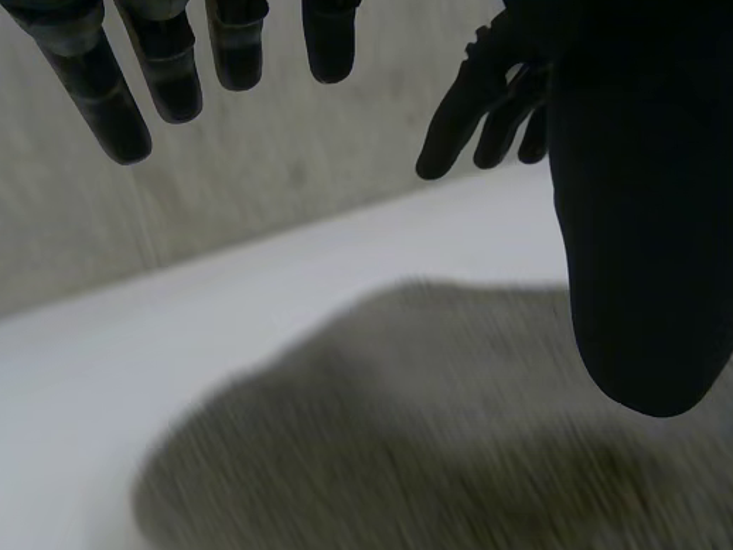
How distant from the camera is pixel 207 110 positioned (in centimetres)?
66.8

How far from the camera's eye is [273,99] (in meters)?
0.71

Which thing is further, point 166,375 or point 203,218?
point 203,218

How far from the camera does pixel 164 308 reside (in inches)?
20.45

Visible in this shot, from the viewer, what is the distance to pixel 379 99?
2.587 feet

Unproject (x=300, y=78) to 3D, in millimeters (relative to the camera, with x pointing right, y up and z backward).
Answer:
(-85, 254, -723)

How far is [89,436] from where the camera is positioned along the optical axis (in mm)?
322

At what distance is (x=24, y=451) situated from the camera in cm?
31.8

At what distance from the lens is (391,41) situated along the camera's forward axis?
30.78 inches

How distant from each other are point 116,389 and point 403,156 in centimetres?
56.6

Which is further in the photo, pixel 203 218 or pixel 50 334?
pixel 203 218

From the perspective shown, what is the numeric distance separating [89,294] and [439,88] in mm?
562

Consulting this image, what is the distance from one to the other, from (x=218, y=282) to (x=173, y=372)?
7.64 inches

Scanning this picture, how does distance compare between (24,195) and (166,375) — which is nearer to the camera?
(166,375)

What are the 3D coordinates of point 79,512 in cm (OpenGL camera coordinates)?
(-13.8, -11.5, -25.8)

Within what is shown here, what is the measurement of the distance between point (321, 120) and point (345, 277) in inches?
12.90

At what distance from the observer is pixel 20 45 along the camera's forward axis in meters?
0.56
